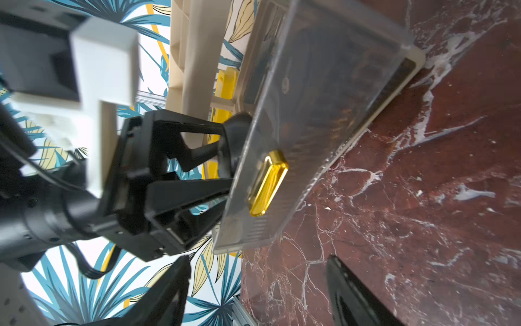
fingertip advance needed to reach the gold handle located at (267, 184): 3.2 cm
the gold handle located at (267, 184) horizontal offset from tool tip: right by 0.6 cm
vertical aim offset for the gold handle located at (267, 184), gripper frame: up by 2.5 cm
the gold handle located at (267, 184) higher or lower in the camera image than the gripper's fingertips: higher
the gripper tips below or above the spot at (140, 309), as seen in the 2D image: above
